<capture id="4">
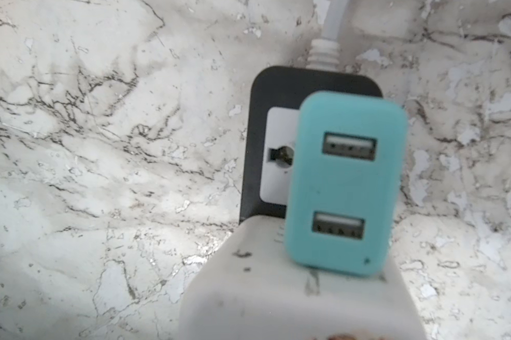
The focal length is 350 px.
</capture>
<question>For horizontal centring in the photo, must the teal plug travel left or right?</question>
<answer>left</answer>
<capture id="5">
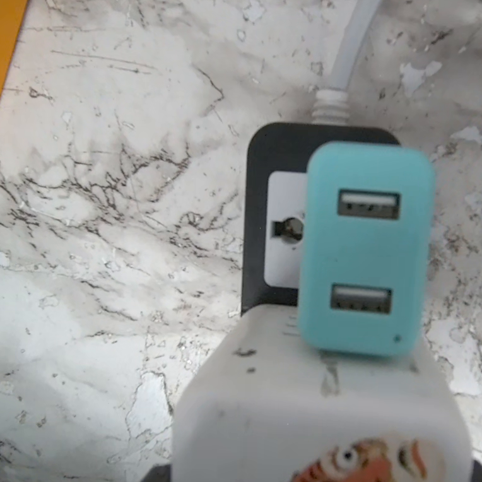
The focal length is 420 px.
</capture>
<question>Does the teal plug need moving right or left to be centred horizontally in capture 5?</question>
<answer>left</answer>
